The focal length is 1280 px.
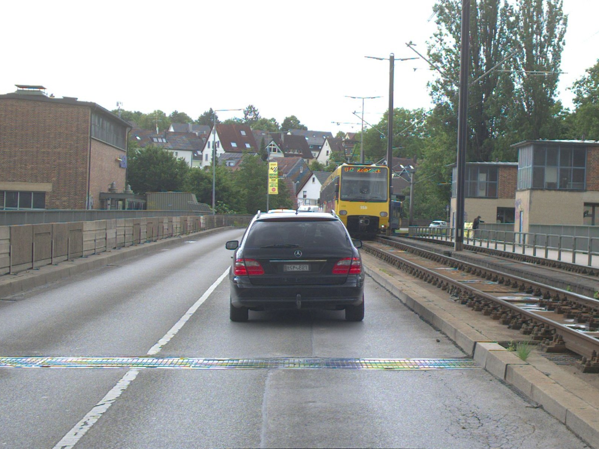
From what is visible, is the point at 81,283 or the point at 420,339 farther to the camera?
the point at 81,283

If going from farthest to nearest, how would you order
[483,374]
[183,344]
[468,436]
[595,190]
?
[595,190] > [183,344] > [483,374] > [468,436]

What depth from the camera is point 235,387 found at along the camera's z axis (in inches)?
423

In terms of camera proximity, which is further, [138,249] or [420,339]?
[138,249]

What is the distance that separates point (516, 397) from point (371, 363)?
2.60 meters

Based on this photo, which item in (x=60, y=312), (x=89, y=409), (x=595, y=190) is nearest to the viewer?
(x=89, y=409)

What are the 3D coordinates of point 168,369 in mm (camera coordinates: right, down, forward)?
(-1194, 1310, 11729)

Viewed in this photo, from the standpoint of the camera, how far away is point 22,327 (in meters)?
15.7

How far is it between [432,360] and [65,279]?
46.1ft

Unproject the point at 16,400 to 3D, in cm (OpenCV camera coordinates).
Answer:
(-216, 134, 984)

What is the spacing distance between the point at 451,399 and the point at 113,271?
19955mm

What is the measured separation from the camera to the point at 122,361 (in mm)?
12477

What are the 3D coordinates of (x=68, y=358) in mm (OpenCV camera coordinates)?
(-2282, 1311, 12702)

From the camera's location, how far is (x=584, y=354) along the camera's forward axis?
12.9m

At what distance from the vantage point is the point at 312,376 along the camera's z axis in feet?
37.3

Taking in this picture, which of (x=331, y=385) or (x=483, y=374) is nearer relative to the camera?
(x=331, y=385)

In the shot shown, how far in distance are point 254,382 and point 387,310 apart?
8288 mm

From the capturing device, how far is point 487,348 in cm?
1269

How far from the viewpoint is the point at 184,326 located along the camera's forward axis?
16064 mm

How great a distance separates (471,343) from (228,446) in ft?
19.7

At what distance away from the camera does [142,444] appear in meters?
8.13

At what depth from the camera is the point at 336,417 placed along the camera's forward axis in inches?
362

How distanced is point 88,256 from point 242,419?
75.3 feet
